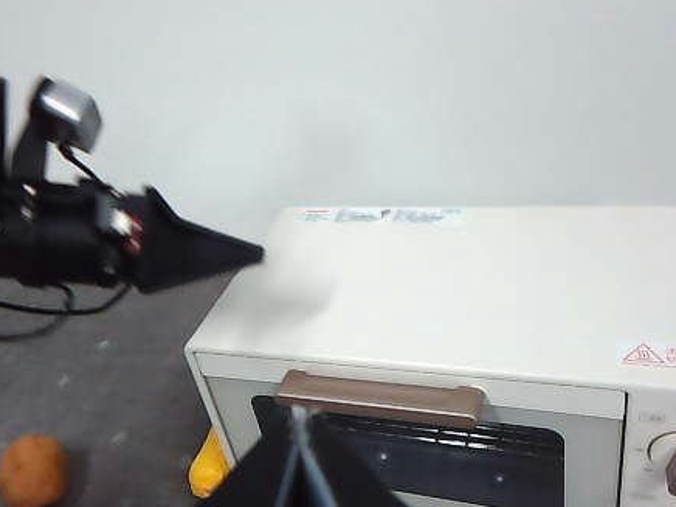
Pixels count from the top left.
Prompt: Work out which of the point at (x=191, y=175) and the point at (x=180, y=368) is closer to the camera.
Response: the point at (x=180, y=368)

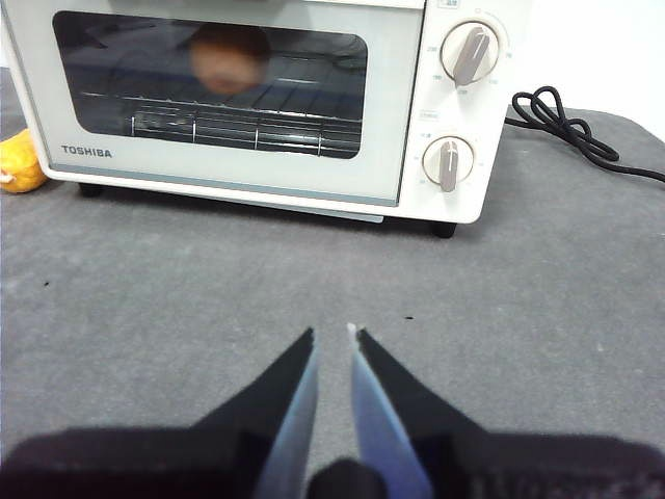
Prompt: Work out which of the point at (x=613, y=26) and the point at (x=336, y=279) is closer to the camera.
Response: the point at (x=336, y=279)

